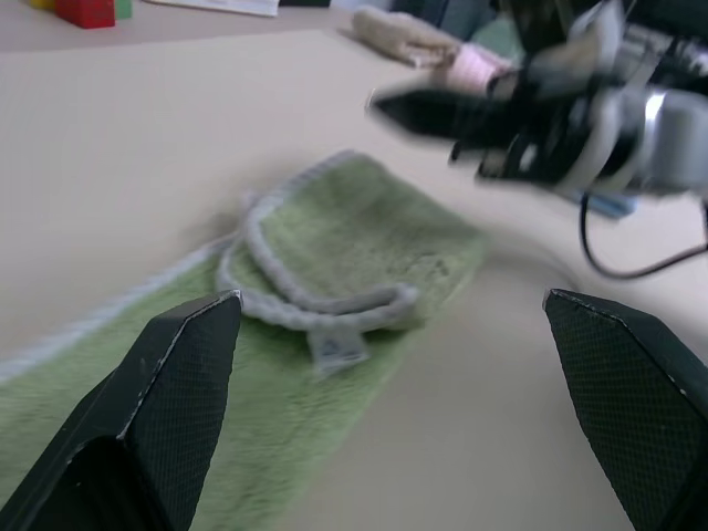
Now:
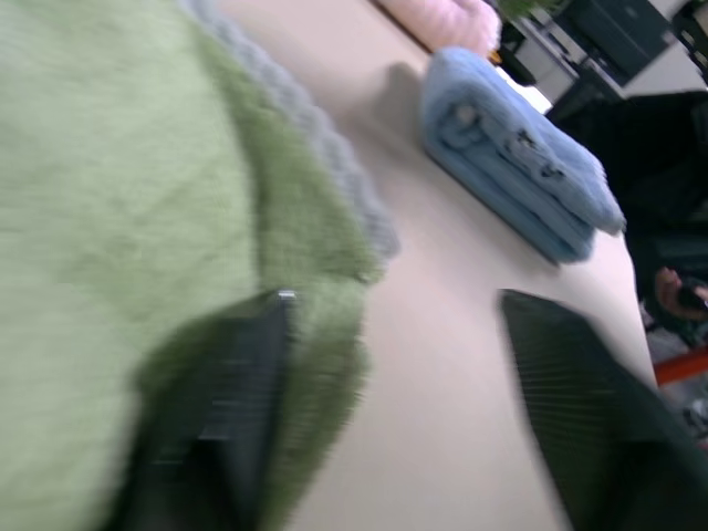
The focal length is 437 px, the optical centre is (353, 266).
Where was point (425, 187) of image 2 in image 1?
[507, 186]
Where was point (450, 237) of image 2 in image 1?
[528, 209]
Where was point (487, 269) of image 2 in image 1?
[556, 222]
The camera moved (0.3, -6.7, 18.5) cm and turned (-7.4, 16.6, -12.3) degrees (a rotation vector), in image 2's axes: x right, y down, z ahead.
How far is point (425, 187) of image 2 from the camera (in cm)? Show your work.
Match in image 1: (507, 186)
Lens distortion: small
With the camera's turn undone = (507, 186) rotated by (7.4, -16.6, 12.3) degrees = (396, 154)
Parallax in y = 154 - 187 = -33 px
Pixels from centre = 154 - 266 = -112 px
Depth = (focal length * move down - pixels from centre * move ahead) / parallax = (437 * (-6.7) - (-112) * 18.5) / (-33) = (-2927.9 - (-2072)) / (-33) = -855.9 / (-33) = 25.9 cm
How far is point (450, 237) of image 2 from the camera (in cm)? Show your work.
Match in image 1: (528, 209)
Lens distortion: small
With the camera's turn undone = (528, 209) rotated by (7.4, -16.6, 12.3) degrees = (409, 181)
Parallax in y = 181 - 237 = -56 px
Pixels from centre = 181 - 266 = -85 px
Depth = (focal length * move down - pixels from centre * move ahead) / parallax = (437 * (-6.7) - (-85) * 18.5) / (-56) = (-2927.9 - (-1572.5)) / (-56) = -1355.4 / (-56) = 24.2 cm
